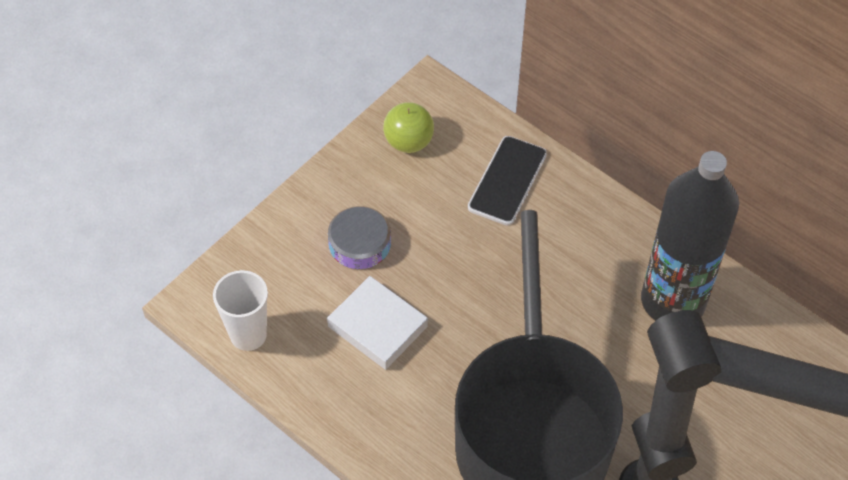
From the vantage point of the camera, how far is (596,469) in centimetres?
168.6

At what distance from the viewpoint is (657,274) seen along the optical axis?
1.843 metres

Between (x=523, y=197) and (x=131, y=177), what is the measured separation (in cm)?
108.5

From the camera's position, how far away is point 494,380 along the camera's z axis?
6.042 ft

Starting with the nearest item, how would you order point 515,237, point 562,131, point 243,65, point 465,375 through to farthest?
point 465,375, point 515,237, point 562,131, point 243,65

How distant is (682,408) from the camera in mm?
1529

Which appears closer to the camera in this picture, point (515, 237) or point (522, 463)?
point (522, 463)

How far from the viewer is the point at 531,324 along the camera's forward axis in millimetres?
1782

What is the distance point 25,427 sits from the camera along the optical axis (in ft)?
8.343

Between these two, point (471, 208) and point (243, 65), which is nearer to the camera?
point (471, 208)

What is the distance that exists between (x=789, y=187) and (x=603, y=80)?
353 mm

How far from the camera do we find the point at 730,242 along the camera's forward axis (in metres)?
2.424

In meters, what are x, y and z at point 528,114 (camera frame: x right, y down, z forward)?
(0.186, -0.224, 2.590)

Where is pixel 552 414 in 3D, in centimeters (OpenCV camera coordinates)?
(16.3, 22.1, 184.0)

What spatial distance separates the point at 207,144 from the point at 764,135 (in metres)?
1.173

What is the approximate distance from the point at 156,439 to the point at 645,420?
1.147 m

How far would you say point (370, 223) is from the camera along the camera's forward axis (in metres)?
1.960
